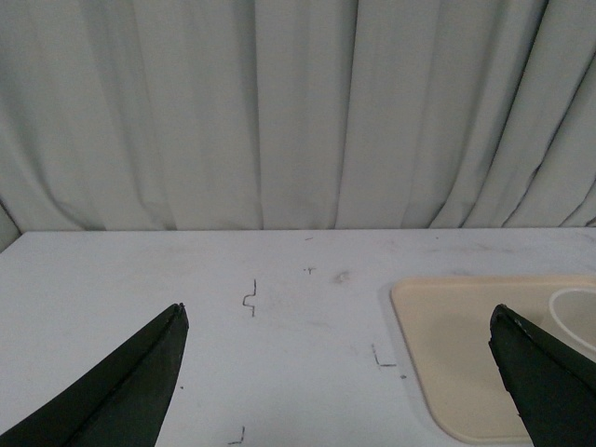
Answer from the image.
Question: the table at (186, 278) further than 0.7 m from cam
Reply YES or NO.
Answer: NO

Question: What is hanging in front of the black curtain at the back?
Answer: Nothing; the curtain is pale grey, not black.

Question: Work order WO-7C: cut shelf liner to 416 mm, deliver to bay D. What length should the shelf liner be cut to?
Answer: 416 mm

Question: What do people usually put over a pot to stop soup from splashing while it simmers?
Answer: A lid

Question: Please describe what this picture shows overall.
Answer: A mostly bare tabletop with a few thin dark marks stands in front of a hanging curtain. On the right is a flat tan board with rounded corners, and part of a white round-rimmed container shows at the photo's edge. Two dark gripper fingers reach in from the lower left and lower right.

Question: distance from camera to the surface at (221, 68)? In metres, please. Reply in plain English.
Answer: The distance from the camera to the surface at (221, 68) comes out to 0.451 m.

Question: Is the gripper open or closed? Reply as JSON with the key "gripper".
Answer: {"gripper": "open"}

